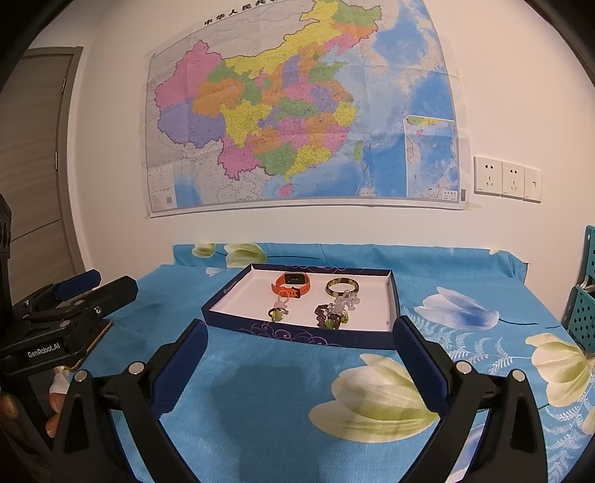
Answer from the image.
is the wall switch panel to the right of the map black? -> No, it's white.
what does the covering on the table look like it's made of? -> Woven fabric
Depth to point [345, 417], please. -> Roughly 18.2 centimetres from the viewpoint.
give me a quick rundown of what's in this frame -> A gripper's dark jaws reach toward a shallow tray of bracelets and a watch-like band on a blue floral cloth, with a colorful map of China on the wall behind.
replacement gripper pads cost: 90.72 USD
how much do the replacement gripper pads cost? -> The replacement gripper pads cost 90.72 USD.
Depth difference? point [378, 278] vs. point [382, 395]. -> 22.5 centimetres more distance.
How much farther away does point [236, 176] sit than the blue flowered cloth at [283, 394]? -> It's 32.2 centimetres deeper.
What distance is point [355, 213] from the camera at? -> 50.2 centimetres.
